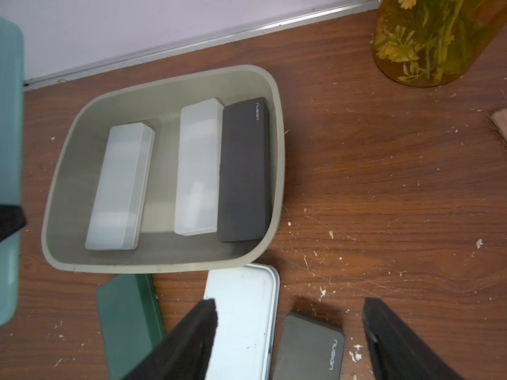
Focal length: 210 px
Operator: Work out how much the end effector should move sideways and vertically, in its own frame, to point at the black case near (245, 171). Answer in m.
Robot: Left: 0.048 meters / down: 0.023 meters.
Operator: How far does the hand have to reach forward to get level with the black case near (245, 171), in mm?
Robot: Approximately 215 millimeters.
